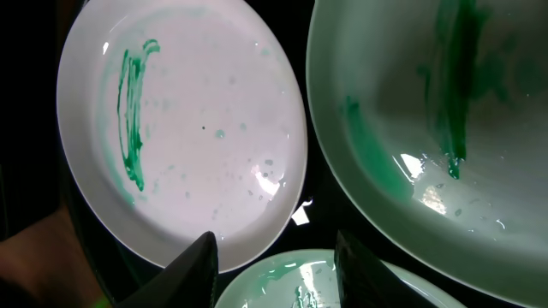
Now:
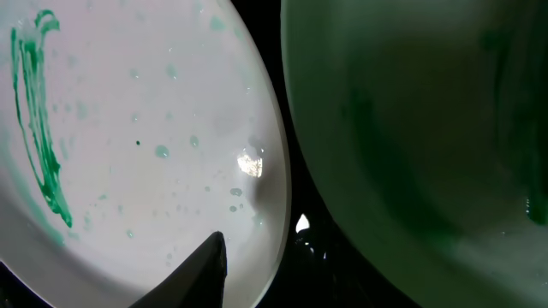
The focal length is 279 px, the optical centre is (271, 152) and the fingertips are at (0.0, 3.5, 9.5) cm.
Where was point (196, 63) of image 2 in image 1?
[252, 78]
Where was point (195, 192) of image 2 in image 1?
[240, 163]
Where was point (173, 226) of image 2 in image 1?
[223, 188]
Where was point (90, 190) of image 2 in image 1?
[162, 161]
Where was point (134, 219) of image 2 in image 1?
[193, 184]
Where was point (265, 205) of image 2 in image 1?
[287, 172]
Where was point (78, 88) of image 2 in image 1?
[165, 90]
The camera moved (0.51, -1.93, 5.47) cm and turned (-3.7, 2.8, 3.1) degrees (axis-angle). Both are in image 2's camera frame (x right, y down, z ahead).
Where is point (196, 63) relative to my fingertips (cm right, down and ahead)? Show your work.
Match in image 1: (252, 78)
Lens distortion: small
Without the rotation = (252, 78) rotated by (3.7, -2.8, -3.1) degrees = (233, 59)
Disparity in x = 233 - 196 = 37 px
Pixels from centre = 233 - 271 = -38 px
Depth = (focal length * move right - pixels from centre * move ahead) / disparity = (279 * 0.51 - (-38) * 5.47) / 37 = (142.29 - (-207.86)) / 37 = 350.15 / 37 = 9.5 cm
Right of the camera = (x - centre x) * depth / focal length = (196 - 271) * 9.5 / 279 = -2.6 cm
Down from the camera = (y - centre y) * depth / focal length = (63 - 152) * 9.5 / 279 = -3.0 cm
Offset = (right, down, depth) - fingertips = (-2.6, -3.0, 9.5) - (0.0, 3.5, 9.5) = (-2.6, -6.5, 0.0) cm
Is that point where the fingertips would close? no
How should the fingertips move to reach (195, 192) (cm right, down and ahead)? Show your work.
Match in image 1: (240, 163)
Lens distortion: small
Without the rotation = (240, 163) rotated by (3.7, -2.8, -3.1) degrees = (226, 147)
Disparity in y = 147 - 192 = -45 px
Pixels from centre = 147 - 152 = -5 px
Depth = (focal length * move down - pixels from centre * move ahead) / disparity = (279 * (-1.93) - (-5) * 5.47) / (-45) = (-538.47 - (-27.35)) / (-45) = -511.12 / (-45) = 11.4 cm
Right of the camera = (x - centre x) * depth / focal length = (195 - 271) * 11.4 / 279 = -3.1 cm
Down from the camera = (y - centre y) * depth / focal length = (192 - 152) * 11.4 / 279 = 1.6 cm
Offset = (right, down, depth) - fingertips = (-3.1, 1.6, 11.4) - (0.0, 3.5, 9.5) = (-3.1, -1.9, 1.9) cm
Is that point where the fingertips would close? no
